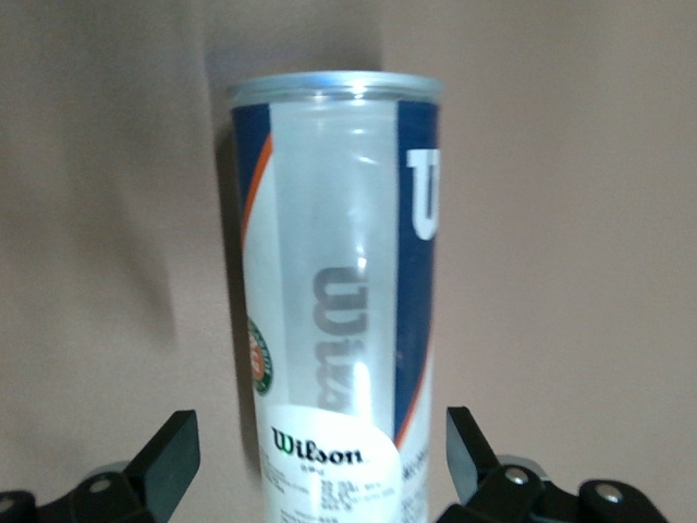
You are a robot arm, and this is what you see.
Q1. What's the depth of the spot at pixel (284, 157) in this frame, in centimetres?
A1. The camera is 13.3 centimetres from the spot at pixel (284, 157).

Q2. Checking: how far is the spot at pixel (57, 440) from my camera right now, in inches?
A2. Looks like 7.2 inches.

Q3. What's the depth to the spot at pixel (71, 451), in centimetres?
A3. It's 18.6 centimetres away.

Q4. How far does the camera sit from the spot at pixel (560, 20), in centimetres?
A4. It's about 21.1 centimetres away.

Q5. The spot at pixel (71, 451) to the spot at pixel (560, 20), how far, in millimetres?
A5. It's about 311 millimetres.

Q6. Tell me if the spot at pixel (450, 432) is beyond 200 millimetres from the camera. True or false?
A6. false

